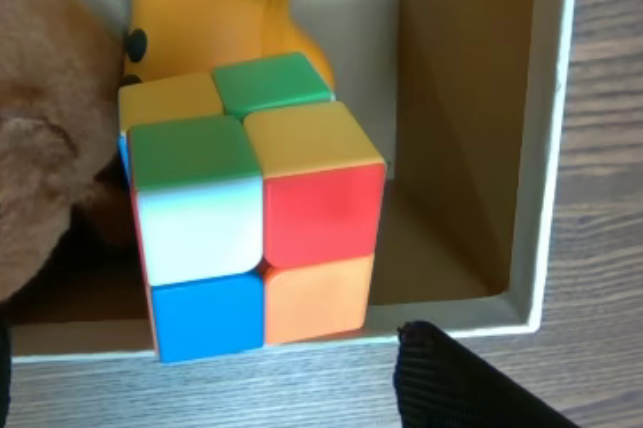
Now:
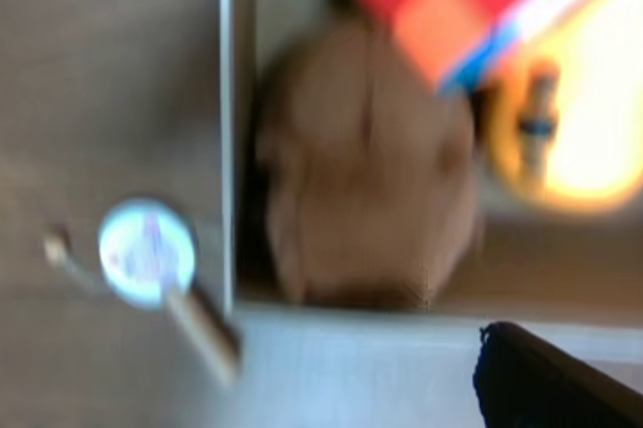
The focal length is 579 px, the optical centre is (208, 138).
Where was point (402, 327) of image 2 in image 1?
out of view
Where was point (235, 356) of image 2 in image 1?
out of view
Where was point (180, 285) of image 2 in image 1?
out of view
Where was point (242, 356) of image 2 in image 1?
out of view
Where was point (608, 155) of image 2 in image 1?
hidden
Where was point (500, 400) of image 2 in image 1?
on the gripper
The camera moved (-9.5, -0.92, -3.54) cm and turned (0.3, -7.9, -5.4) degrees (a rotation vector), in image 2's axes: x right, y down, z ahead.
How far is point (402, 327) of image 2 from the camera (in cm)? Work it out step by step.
In image 1: out of view, so can't triangulate
Estimated depth ≈ 18.0 cm
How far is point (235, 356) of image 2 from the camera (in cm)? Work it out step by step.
In image 1: out of view, so can't triangulate
Estimated depth ≈ 30.3 cm
